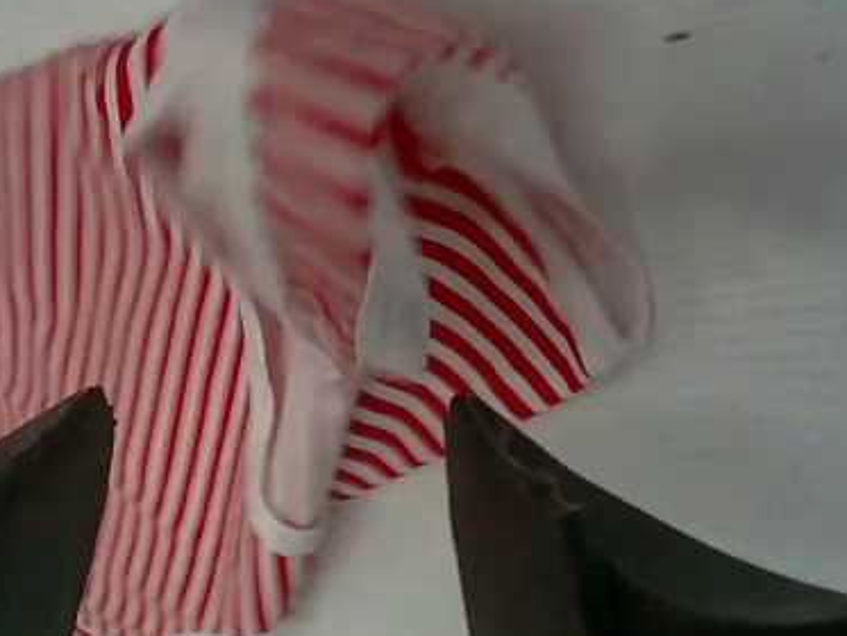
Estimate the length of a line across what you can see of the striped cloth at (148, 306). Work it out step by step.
Physical span ≈ 20.5 cm
Opposite edges: (42, 61), (282, 615)
Apparent span = √((282 − 42)² + (615 − 61)²) = 604 px
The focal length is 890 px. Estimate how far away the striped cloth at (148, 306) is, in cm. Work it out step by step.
Distance = focal length × physical span ÷ apparent span = 890 × 20.5 ÷ 604 = 30.2 cm
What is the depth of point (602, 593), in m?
0.070
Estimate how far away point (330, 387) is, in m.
0.257
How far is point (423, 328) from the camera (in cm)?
23.2
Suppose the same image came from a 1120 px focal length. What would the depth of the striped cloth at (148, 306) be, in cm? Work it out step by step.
Distance = focal length × physical span ÷ apparent span = 1120 × 20.5 ÷ 604 = 38.0 cm
